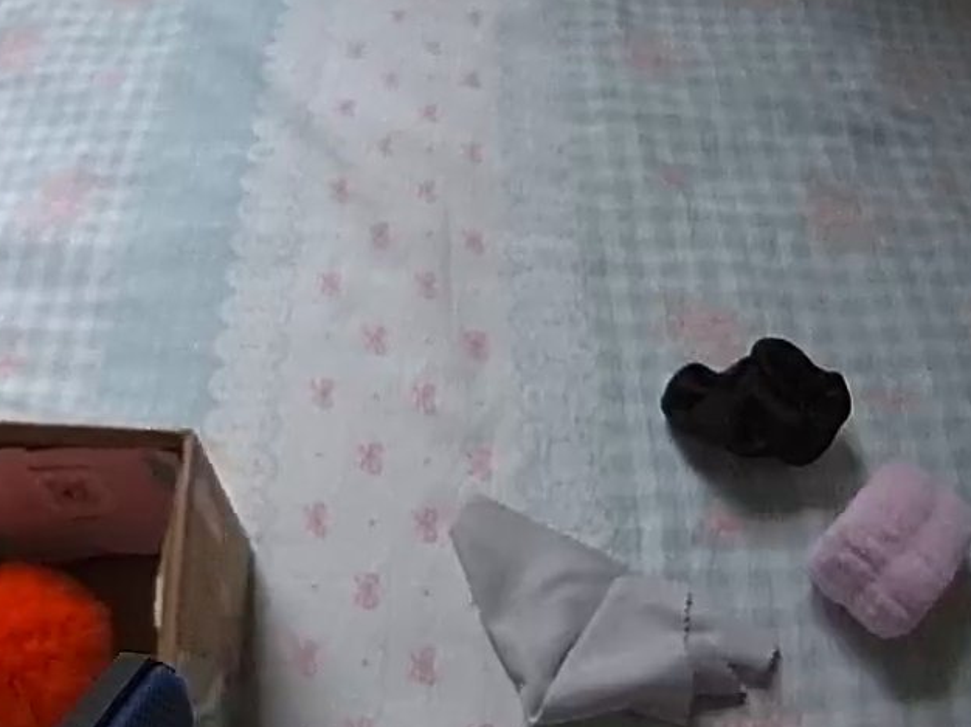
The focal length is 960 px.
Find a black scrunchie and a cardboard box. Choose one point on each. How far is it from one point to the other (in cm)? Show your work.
Black scrunchie: pixel (756, 405), depth ≈ 39.1 cm
Cardboard box: pixel (202, 565), depth ≈ 30.1 cm
Difference across the image ≈ 20.6 cm
Depth difference = 39.1 − 30.1 = 9.0 cm
Total distance = √(difference across the image² + depth difference²) = √(20.6² + 9.0²) = 22.5 cm
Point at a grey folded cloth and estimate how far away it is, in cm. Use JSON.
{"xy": [605, 623], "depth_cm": 37.3}
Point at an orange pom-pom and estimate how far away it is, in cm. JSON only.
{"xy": [25, 633], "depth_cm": 29.1}
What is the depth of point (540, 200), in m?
0.490
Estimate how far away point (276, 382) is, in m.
0.424
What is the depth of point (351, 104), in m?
0.513
